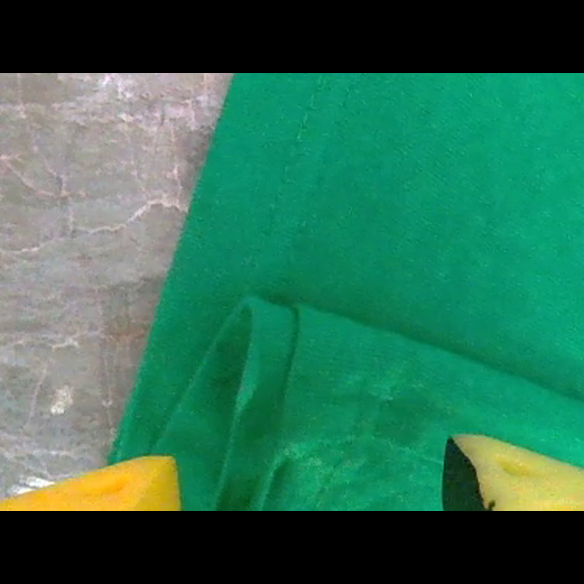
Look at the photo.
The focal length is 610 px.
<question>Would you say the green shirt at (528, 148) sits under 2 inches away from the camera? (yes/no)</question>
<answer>no</answer>
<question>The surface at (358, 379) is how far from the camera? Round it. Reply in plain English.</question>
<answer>Roughly 4 inches.</answer>
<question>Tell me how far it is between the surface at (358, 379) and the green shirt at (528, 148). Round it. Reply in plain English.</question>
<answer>It's about 2 inches.</answer>
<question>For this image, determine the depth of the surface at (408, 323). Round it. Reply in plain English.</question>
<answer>Close to 4 inches.</answer>
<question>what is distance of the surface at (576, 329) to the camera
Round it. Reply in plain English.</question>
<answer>The depth is 4 inches.</answer>
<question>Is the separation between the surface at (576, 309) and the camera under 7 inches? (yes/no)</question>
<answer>yes</answer>
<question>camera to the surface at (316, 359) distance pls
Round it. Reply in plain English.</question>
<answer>I'd say 4 inches.</answer>
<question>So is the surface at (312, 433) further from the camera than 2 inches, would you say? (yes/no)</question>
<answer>yes</answer>
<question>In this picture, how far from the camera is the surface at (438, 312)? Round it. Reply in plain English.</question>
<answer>It's 4 inches away.</answer>
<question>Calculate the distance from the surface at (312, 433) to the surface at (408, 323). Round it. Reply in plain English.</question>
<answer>My estimate is 1 inch.</answer>
